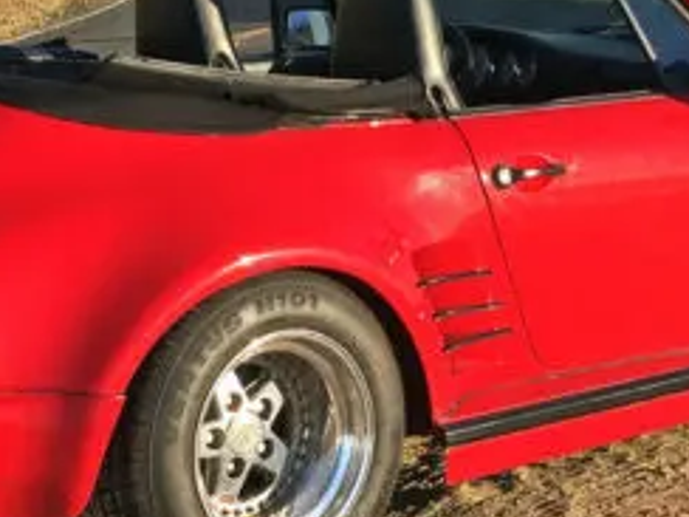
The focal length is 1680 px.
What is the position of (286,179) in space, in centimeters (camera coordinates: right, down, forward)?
(-12, -17, 360)

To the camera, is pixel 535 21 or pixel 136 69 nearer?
pixel 136 69

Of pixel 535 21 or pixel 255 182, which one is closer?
pixel 255 182

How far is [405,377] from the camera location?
12.7 ft

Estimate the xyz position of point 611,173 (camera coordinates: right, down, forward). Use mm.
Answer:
(651, -207, 4106)

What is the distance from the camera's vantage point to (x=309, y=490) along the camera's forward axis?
373 centimetres

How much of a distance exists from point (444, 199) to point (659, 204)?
0.69m

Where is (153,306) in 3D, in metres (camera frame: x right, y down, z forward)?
(-0.37, 0.09, 3.30)

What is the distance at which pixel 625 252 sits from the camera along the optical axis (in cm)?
414

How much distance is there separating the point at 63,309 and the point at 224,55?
141cm

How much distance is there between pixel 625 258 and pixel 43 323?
1.55m

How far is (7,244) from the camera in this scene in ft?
10.7

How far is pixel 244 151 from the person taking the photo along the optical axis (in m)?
3.62

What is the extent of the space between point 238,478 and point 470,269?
71 centimetres

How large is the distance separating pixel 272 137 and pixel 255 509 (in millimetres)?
816

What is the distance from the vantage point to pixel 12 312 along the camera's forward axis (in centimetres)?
323

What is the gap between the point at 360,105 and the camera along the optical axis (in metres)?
3.80

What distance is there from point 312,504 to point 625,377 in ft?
3.08

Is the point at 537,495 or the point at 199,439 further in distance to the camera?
the point at 537,495

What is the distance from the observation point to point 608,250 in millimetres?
4096

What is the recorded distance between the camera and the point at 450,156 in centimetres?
385
